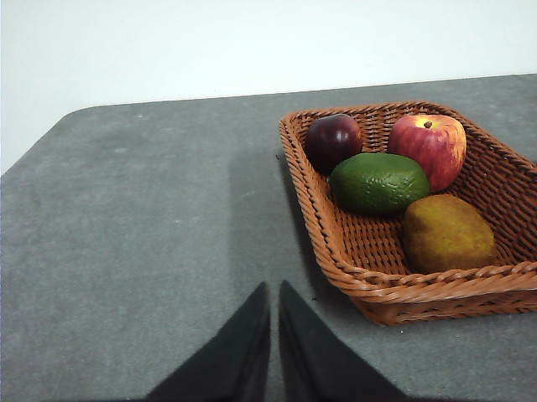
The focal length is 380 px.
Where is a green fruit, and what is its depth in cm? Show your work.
Position in the image: (379, 181)
Edges: (329, 184), (429, 184)
Apparent size = 429 - 329 = 100 px
Real size ~ 8.5 cm
Depth = focal length * real size / apparent size = 380 * 8.5 / 100 = 32.3 cm
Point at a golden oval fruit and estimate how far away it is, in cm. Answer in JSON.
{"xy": [447, 232], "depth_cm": 25.5}
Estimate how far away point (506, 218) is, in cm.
31.2
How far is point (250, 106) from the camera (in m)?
0.659
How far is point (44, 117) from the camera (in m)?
0.684
